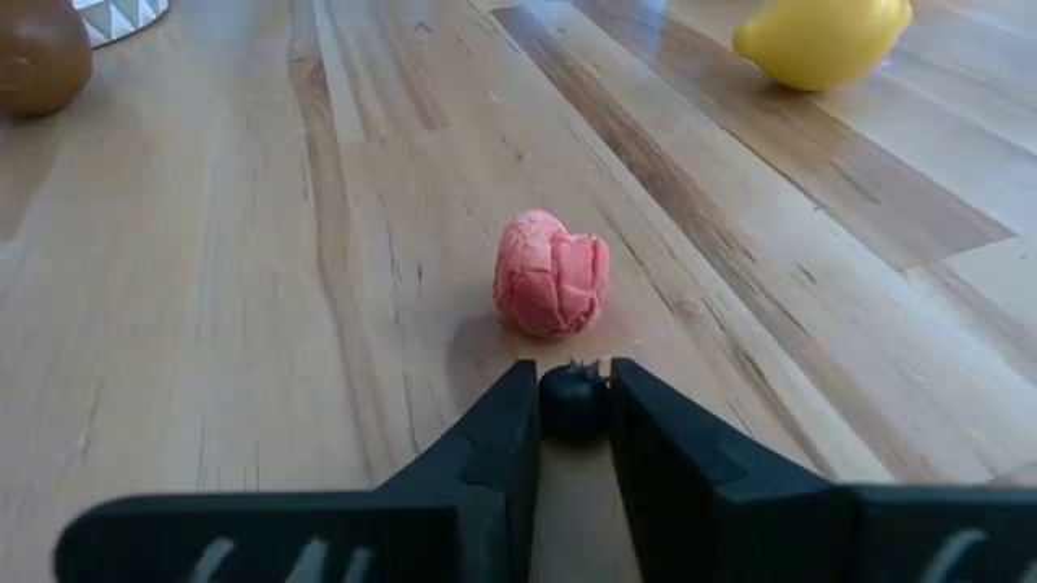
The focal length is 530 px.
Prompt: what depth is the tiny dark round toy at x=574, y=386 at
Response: Approx. 4.1 inches.

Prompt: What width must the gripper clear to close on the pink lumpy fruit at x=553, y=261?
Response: Approx. 1.0 inches.

